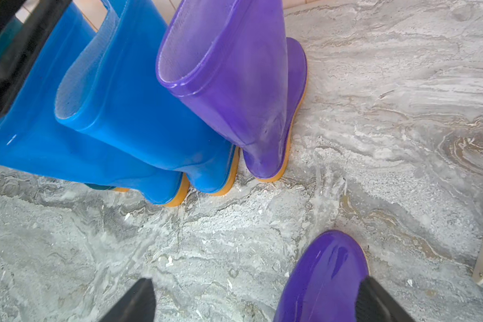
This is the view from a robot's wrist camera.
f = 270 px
> For the purple glossy rubber boot at (230, 65), the stationary target, which direction must the bright blue boot at (115, 104) be moved horizontally in the image?
Right
> Is it true that advancing the gripper 100 mm would make its fingertips overshoot the bright blue boot at (115, 104)? Write 1 for yes and 0 for no.
0
> Gripper should close in on the bright blue boot at (115, 104). Down or up in the image?
Up
